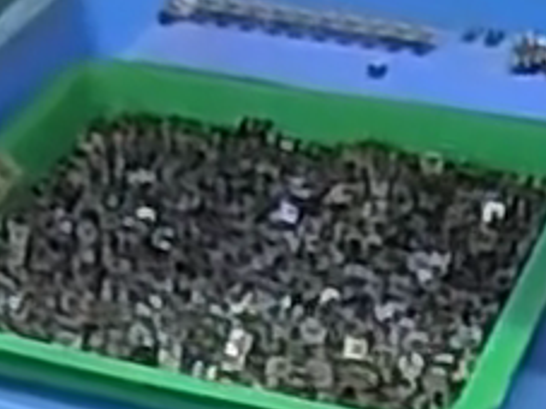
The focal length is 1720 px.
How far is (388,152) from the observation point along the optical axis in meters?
0.63

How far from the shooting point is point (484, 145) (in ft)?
2.03

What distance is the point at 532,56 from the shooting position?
2.294ft

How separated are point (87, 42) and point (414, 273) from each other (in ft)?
0.70

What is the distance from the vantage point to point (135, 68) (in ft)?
2.25

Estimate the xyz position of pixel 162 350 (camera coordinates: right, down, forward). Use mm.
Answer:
(-34, 46, 547)

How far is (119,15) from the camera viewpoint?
0.73 meters

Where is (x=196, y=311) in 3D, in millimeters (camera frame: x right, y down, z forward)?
(-25, 35, 562)

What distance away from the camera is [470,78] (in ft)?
2.28

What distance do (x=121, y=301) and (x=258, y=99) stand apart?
127mm

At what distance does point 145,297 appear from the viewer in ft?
1.89

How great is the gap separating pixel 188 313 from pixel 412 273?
0.07 meters

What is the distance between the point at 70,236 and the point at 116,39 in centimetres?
14.2

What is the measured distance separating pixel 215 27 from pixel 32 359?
247 millimetres

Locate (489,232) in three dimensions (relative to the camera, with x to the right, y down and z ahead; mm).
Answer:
(73, 9, 581)

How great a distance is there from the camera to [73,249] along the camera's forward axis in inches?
23.69

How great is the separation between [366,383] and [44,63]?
0.23m

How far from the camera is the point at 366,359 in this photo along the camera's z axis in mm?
529
